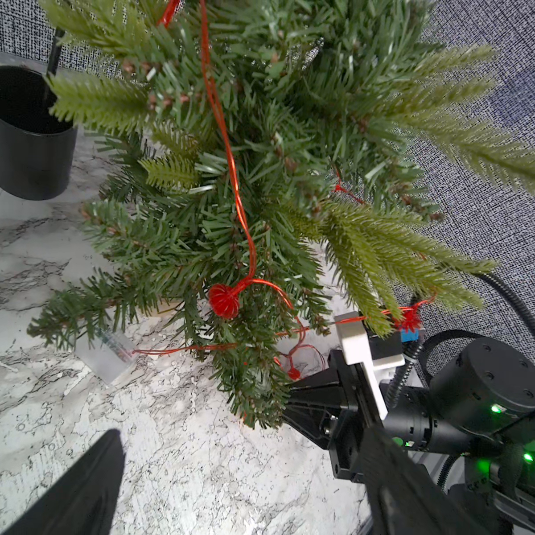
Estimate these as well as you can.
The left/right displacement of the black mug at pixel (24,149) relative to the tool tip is one hundred ninety-nine millimetres left.
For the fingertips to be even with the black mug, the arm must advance two hundred thirty-six millimetres.
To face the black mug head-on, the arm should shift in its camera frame up.
